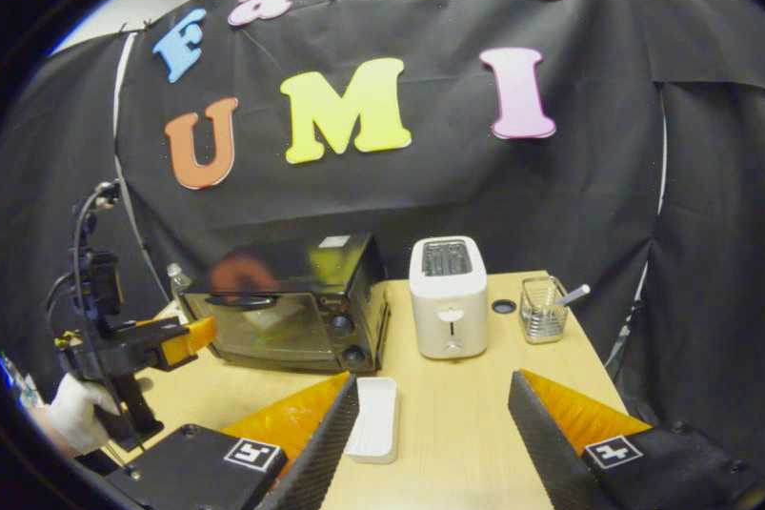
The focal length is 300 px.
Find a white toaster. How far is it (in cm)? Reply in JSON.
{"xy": [449, 295], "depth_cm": 46.2}
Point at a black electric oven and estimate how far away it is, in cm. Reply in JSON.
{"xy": [291, 315], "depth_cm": 43.2}
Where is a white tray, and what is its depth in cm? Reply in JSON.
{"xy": [372, 405], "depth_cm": 42.1}
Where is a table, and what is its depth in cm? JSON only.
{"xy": [466, 472], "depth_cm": 30.5}
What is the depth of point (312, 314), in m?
0.428
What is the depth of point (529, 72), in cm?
60.5
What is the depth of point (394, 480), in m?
0.301
